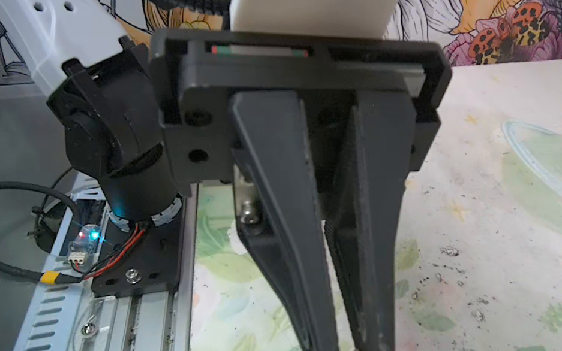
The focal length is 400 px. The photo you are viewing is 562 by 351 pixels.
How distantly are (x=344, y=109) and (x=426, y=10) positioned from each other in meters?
0.621

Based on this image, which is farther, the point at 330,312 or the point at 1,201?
the point at 1,201

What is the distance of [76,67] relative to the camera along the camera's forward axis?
0.316m

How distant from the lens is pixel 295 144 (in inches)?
4.72

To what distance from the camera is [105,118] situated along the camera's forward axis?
313mm

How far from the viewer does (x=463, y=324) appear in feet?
1.019

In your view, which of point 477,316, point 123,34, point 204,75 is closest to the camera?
point 204,75

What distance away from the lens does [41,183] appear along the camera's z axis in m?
0.492

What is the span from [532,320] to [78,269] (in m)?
0.399

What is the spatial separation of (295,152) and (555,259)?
360 mm

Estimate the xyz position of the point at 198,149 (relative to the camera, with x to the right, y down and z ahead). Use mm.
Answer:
(-28, -7, 153)

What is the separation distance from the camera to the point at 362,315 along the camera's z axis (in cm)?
12.2

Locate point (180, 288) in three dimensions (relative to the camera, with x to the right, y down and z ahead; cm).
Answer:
(-8.6, 9.6, 37.0)

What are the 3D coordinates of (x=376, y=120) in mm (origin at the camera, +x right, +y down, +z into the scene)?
(31, -16, 126)

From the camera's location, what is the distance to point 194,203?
451mm

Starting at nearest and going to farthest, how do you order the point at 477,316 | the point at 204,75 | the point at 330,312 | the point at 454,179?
the point at 330,312
the point at 204,75
the point at 477,316
the point at 454,179

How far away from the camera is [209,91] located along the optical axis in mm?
126

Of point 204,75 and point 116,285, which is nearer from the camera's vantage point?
point 204,75

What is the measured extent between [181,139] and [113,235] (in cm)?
30.1

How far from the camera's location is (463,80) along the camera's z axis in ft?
2.047

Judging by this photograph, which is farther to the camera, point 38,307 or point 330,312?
point 38,307

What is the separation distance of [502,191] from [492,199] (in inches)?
0.77

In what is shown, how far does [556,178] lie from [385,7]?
0.427 meters
